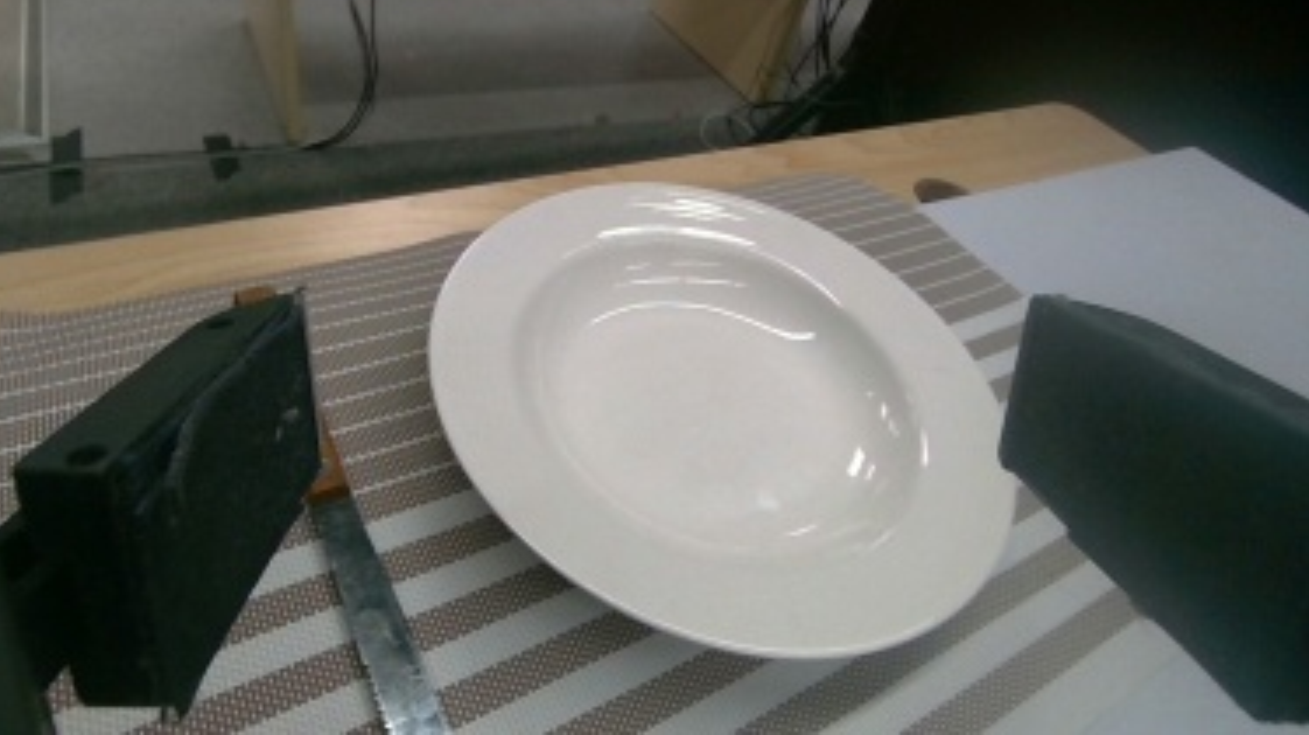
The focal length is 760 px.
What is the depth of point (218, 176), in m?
1.406
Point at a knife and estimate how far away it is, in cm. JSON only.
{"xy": [386, 649], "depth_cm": 21.3}
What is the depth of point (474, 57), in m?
1.897
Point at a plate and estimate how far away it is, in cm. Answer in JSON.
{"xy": [719, 407], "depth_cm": 29.4}
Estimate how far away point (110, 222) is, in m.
1.271
